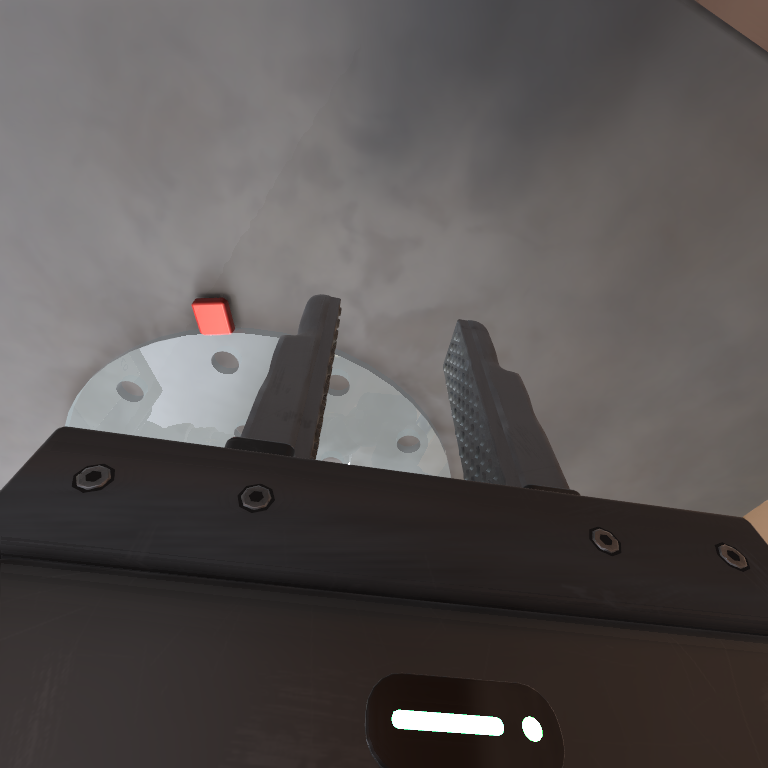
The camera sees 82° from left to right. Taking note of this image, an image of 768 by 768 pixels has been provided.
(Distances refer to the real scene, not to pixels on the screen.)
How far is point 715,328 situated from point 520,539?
24.1 centimetres

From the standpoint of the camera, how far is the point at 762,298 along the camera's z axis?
0.740 feet

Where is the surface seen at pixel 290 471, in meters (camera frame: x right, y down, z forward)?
(-0.014, 0.013, 0.064)

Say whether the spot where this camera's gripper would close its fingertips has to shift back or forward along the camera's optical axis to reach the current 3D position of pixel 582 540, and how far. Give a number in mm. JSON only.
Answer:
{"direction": "back", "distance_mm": 88}

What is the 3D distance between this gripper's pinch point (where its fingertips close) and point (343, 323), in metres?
0.09

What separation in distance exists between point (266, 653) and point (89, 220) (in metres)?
0.23

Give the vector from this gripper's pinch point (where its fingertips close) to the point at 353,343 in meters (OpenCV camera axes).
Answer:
(-0.020, -0.005, 0.090)

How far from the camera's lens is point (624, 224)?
0.670ft

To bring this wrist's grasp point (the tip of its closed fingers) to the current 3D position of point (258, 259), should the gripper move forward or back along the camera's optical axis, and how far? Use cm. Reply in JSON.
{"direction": "forward", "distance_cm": 6.3}

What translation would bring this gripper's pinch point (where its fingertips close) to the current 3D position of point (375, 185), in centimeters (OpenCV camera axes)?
(-0.7, -7.1, 4.3)

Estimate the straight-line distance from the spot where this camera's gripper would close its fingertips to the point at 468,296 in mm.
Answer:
88

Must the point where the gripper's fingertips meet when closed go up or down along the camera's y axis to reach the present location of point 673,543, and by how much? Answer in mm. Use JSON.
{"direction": "down", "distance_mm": 42}

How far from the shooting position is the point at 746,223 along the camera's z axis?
0.668 feet

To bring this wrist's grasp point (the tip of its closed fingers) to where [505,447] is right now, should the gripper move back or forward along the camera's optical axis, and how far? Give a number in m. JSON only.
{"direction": "back", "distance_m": 0.054}

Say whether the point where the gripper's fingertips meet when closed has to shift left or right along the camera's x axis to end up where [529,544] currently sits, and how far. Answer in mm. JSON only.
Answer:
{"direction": "right", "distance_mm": 17}

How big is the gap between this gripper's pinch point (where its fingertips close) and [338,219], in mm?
82

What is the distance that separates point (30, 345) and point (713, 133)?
0.35 metres

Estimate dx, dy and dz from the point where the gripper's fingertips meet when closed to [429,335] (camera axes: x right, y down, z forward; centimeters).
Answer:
(2.1, -0.9, 8.7)

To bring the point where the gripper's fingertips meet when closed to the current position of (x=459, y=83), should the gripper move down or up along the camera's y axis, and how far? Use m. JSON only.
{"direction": "up", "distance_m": 0.101}

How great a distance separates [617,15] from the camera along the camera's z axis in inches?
6.33
